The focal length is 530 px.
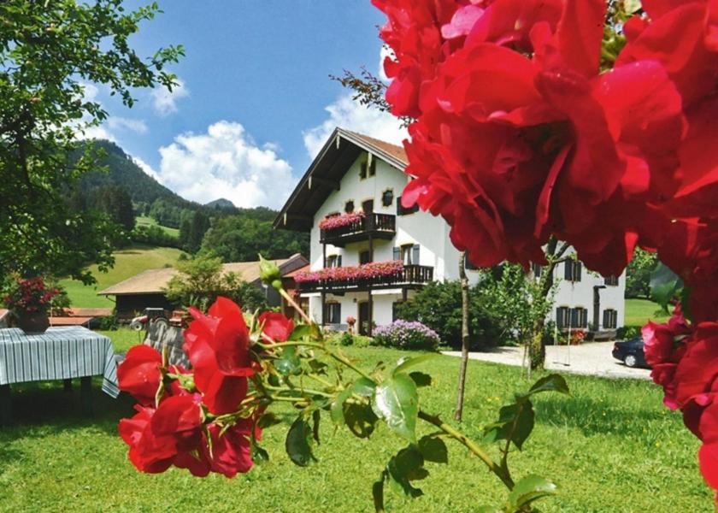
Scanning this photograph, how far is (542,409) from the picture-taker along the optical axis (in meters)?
6.56

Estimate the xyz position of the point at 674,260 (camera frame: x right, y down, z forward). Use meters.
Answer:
(0.21, 0.00, 0.35)

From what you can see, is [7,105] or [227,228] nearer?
[7,105]

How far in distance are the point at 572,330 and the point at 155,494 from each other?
67.0 ft

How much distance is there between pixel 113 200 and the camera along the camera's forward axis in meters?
68.8

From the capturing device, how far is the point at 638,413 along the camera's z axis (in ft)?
21.3

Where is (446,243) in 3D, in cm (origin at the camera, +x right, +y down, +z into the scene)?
(315, -48, 1892)

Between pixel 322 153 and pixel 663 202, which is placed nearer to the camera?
pixel 663 202

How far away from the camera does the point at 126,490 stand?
4039 millimetres

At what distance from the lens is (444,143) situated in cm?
32

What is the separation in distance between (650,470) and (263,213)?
70.3 m

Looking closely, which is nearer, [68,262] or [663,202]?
[663,202]

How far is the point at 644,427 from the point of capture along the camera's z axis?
575 cm

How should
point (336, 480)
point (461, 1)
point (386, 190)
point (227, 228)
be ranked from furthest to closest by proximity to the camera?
point (227, 228) > point (386, 190) > point (336, 480) > point (461, 1)

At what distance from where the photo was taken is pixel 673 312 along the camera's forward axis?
68cm

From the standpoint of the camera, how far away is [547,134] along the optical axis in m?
0.31

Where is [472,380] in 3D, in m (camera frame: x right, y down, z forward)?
(1.97, 2.17, 9.17)

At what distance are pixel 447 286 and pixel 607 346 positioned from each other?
787cm

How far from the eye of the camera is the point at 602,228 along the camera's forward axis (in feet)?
1.02

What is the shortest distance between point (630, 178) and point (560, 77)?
65 millimetres

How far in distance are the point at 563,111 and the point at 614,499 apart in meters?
4.32

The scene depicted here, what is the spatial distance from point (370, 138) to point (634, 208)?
2137cm

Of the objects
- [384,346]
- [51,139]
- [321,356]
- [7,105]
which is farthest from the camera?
[384,346]
